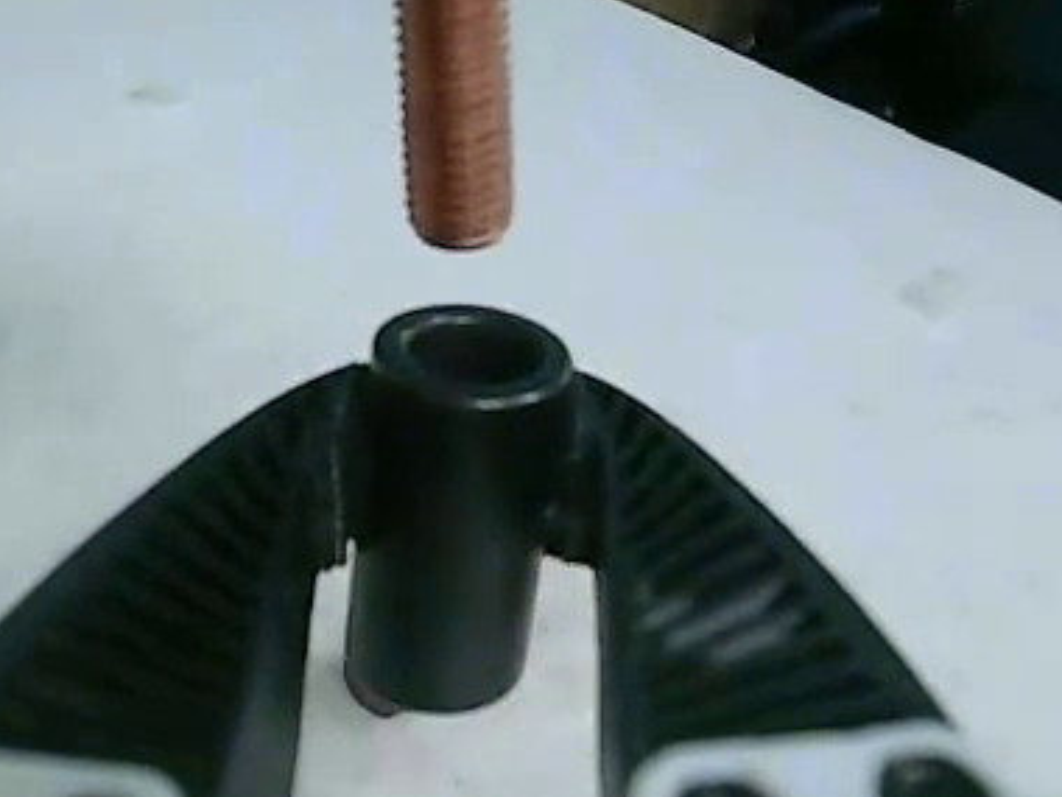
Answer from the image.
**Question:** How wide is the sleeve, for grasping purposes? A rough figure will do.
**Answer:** 2 centimeters

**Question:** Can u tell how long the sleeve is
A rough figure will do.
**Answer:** 4 centimeters

